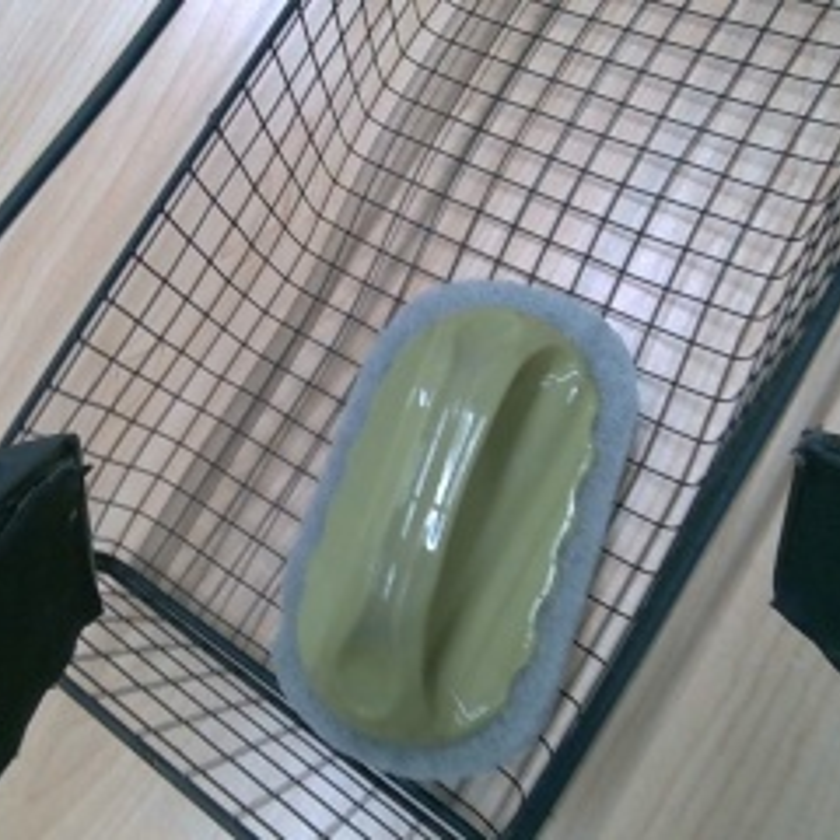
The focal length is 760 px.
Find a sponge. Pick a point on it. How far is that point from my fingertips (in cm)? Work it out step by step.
Where the fingertips would meet: at (415, 470), depth ≈ 11.4 cm
Sponge: at (446, 554), depth ≈ 18.1 cm
Forward = object depth - fingertip depth = 18.1 - 11.4 = 6.7 cm
Right of the fingertips ≈ 1.3 cm
Down from the fingertips ≈ 2.4 cm
Total distance = √(forward² + right² + down²) = √(6.7² + 1.3² + 2.4²) = 7.2 cm
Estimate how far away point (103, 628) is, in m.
0.253
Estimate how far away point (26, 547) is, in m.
0.075
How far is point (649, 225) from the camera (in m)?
0.232
